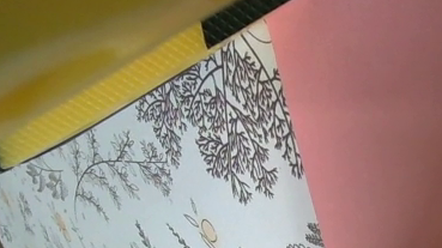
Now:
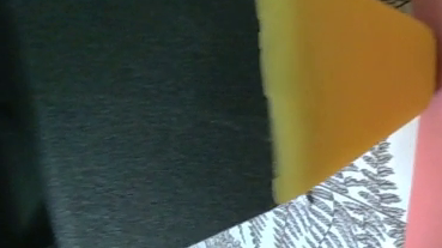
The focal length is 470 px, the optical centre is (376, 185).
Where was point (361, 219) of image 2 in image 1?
out of view
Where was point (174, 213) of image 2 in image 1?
out of view
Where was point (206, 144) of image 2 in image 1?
out of view
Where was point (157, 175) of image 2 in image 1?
out of view
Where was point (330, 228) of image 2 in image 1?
out of view
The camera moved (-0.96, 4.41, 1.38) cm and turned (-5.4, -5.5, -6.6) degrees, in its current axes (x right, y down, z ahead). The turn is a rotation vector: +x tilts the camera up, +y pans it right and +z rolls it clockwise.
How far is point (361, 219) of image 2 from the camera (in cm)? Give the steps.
Match in image 1: out of view, so can't triangulate
Depth by eye ≈ 13.0 cm
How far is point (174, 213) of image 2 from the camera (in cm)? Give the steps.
Match in image 1: out of view, so can't triangulate
Depth by eye ≈ 6.5 cm
